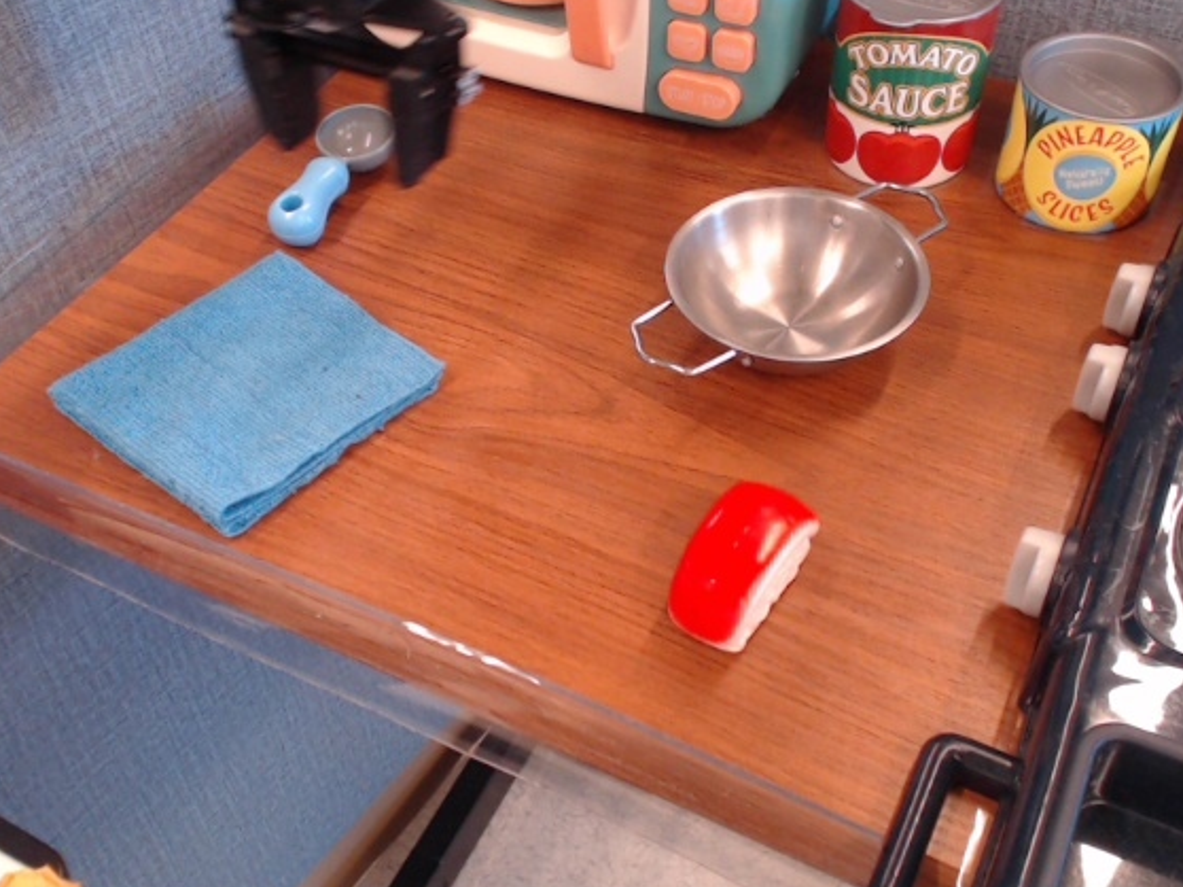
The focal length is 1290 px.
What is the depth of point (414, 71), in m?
0.44
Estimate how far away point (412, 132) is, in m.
0.46
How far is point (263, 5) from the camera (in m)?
0.47
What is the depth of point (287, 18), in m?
0.47
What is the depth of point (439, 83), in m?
0.45
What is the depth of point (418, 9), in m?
0.44
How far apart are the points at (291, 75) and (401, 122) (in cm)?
5.8
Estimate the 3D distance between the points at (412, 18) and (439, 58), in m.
0.02
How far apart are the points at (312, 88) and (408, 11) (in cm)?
7.4
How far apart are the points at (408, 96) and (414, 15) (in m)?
0.03
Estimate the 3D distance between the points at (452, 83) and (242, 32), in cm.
8.1
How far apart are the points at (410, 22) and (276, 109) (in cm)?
7.5
